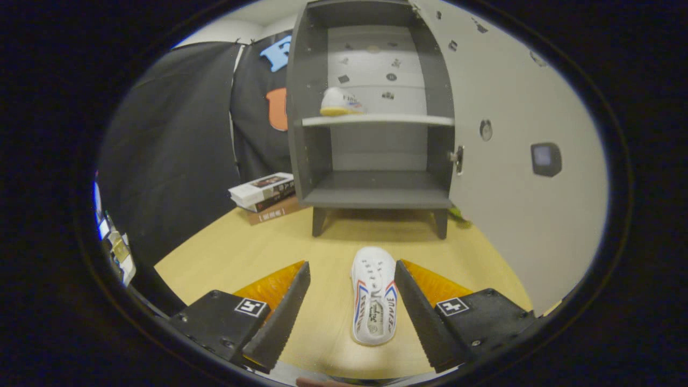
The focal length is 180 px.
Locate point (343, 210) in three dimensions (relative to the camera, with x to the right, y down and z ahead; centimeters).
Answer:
(-2.3, 4.0, 58.5)

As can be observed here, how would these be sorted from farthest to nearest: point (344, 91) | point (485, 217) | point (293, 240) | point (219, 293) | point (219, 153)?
1. point (219, 153)
2. point (293, 240)
3. point (344, 91)
4. point (485, 217)
5. point (219, 293)

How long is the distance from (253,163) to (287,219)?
55.4cm

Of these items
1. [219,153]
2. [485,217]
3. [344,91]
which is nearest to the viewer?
[485,217]

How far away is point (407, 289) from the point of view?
107mm

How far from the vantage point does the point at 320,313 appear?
23.9cm

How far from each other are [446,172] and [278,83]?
94.9cm

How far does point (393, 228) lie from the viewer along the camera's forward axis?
0.474 meters

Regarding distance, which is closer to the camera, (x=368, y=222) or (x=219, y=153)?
(x=368, y=222)

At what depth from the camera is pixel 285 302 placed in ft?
0.271

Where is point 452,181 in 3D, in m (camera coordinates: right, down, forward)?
(0.214, -0.046, 0.322)

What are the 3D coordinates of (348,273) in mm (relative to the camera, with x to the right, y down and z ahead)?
(-3, 171, 333)

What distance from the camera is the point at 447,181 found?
38.2 centimetres

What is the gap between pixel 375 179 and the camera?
1.678 ft

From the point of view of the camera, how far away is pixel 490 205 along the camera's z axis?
192mm

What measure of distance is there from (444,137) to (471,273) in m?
0.375

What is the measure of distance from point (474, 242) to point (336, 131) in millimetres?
594

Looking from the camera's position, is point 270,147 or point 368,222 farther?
point 270,147

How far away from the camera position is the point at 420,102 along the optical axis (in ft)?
1.551

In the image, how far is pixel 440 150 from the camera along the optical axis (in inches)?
16.40

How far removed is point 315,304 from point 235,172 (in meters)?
0.975

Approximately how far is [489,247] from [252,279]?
1.923 feet

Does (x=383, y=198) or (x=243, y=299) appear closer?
(x=243, y=299)
